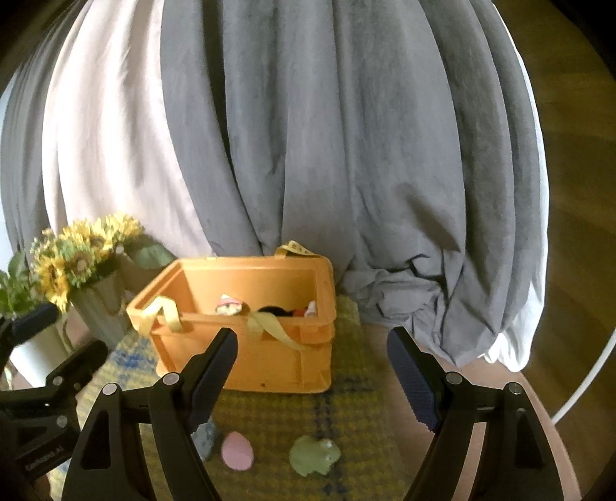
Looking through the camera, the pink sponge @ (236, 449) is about 19.8 cm away.
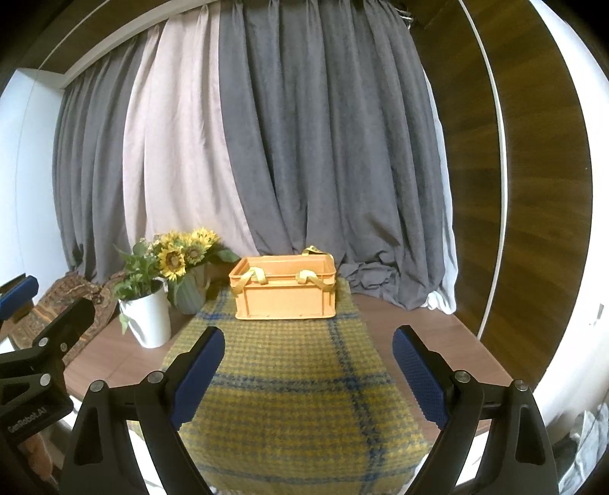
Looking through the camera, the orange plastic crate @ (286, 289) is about 63.0 cm away.
